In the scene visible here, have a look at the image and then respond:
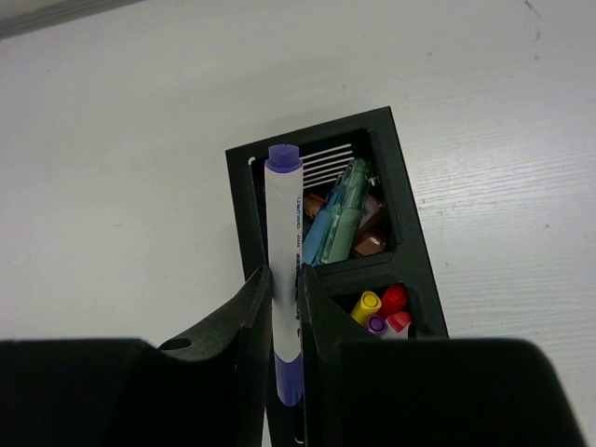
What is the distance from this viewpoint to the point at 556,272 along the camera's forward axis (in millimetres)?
297

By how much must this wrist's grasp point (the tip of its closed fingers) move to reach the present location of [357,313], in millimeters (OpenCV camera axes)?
(38, 30, 60)

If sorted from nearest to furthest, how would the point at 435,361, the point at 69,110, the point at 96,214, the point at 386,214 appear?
the point at 435,361 → the point at 386,214 → the point at 96,214 → the point at 69,110

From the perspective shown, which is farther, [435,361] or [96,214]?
[96,214]

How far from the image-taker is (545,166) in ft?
1.021

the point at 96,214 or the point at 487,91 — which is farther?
the point at 96,214

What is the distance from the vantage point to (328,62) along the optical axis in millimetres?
372

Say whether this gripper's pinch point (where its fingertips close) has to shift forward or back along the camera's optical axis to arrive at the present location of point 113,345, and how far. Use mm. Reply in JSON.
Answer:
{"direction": "back", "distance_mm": 115}

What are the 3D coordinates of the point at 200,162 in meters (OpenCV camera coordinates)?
(-0.104, -0.067, 0.386)

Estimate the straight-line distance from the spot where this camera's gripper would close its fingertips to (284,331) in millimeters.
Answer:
24

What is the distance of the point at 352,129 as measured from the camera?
0.722 ft

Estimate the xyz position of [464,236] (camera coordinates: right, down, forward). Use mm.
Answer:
(142, 8, 317)

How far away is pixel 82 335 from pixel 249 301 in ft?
1.206

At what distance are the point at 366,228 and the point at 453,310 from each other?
110 mm

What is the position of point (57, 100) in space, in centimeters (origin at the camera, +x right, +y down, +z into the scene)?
(-29.6, -15.4, 44.4)

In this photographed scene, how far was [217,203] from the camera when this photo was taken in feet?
1.229

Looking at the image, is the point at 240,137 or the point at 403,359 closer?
the point at 403,359

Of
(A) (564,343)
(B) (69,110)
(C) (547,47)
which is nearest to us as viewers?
(A) (564,343)

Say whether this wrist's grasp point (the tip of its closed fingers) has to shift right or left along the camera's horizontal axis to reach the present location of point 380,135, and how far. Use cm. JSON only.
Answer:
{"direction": "right", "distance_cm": 5.2}

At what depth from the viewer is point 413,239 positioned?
0.202 meters

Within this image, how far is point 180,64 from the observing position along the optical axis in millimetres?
413

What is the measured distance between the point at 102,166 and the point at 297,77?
239mm

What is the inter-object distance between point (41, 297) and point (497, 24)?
54.5 centimetres

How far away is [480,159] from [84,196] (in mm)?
413

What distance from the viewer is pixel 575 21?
1.063ft

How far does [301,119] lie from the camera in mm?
369

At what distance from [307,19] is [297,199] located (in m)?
0.334
